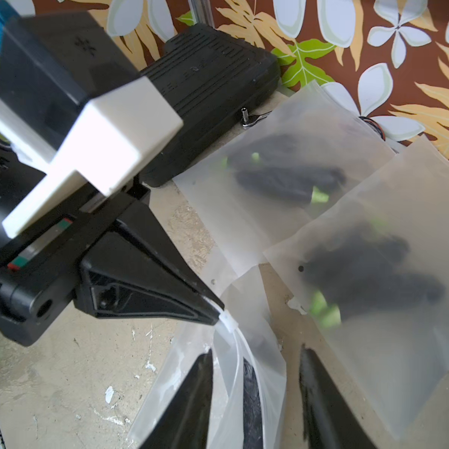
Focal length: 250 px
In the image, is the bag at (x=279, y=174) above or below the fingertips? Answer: above
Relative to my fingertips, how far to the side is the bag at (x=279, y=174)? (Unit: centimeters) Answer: right 4.0 centimeters
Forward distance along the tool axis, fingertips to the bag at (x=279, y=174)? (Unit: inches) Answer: about 13.8 inches
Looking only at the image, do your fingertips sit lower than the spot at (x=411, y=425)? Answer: no
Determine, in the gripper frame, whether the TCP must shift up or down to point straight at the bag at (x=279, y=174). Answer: down
